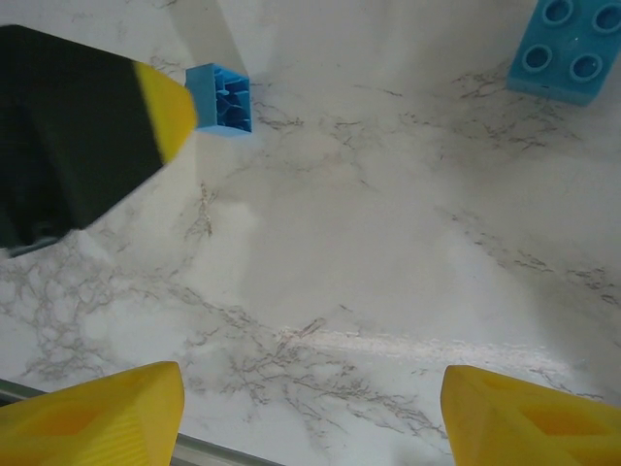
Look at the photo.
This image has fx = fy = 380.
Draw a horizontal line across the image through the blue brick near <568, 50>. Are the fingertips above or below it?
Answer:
below
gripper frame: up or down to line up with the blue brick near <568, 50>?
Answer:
up
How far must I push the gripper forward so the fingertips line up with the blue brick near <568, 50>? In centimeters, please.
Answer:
8.3
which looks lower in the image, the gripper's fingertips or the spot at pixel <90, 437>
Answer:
the spot at pixel <90, 437>
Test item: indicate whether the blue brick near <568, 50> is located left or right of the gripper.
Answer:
right
